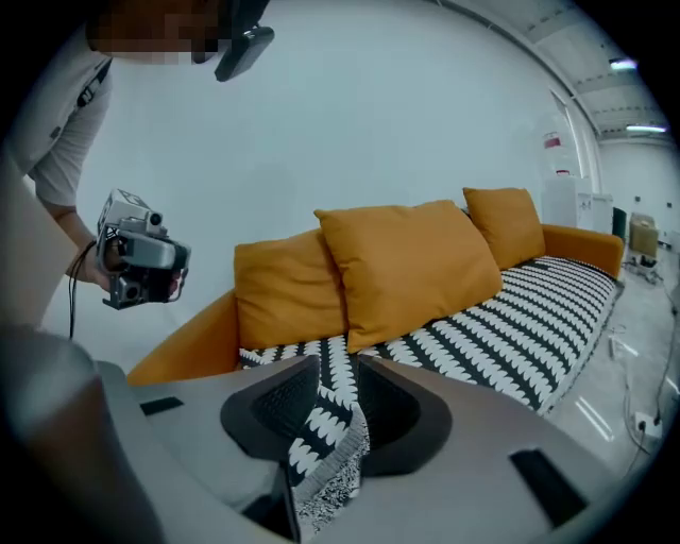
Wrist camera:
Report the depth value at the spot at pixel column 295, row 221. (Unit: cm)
69

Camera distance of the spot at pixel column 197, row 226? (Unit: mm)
630

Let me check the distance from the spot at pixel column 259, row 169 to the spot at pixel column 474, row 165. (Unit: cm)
114

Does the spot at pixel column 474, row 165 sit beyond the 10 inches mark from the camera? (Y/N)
Y

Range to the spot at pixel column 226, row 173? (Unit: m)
0.59

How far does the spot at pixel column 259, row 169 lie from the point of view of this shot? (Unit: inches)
24

